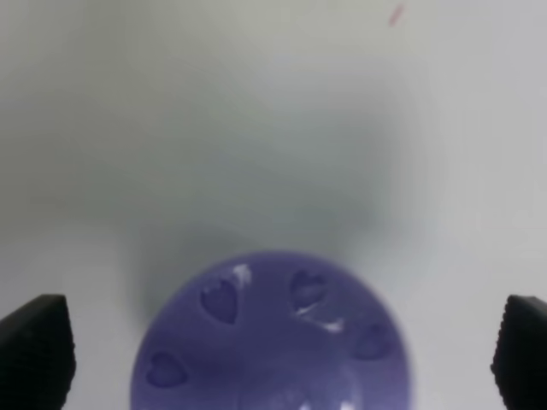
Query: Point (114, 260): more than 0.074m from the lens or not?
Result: Yes.
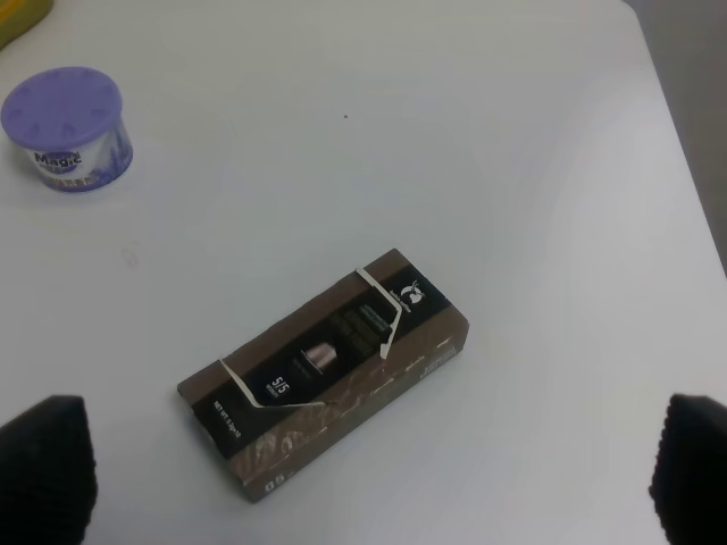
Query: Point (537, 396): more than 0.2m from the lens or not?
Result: Yes.
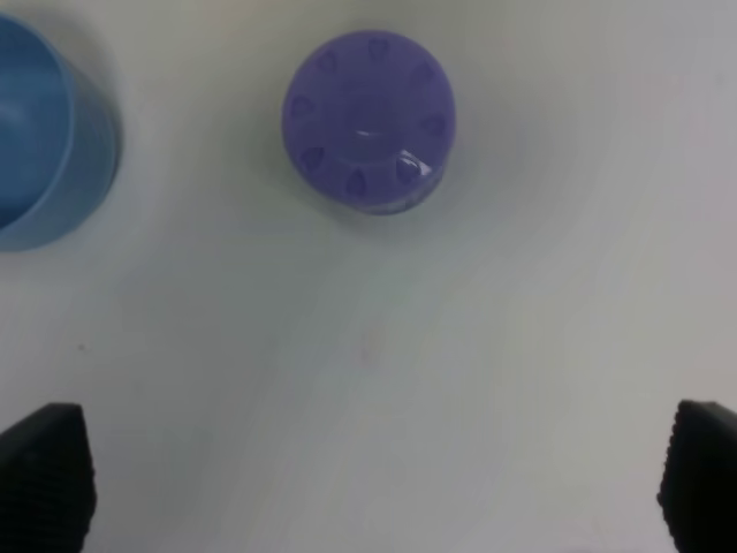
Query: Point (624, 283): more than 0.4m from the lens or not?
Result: No.
